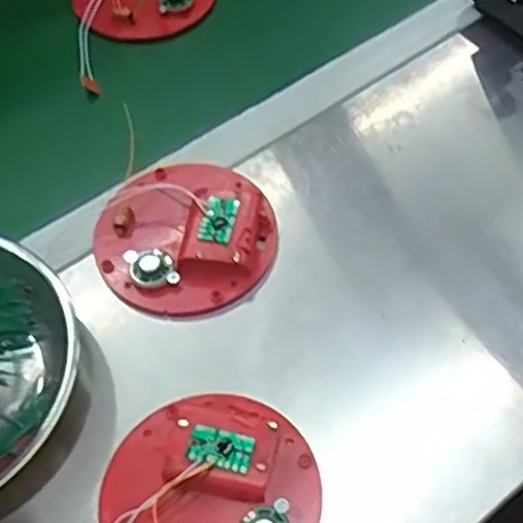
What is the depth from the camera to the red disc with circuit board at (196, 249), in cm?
47.2
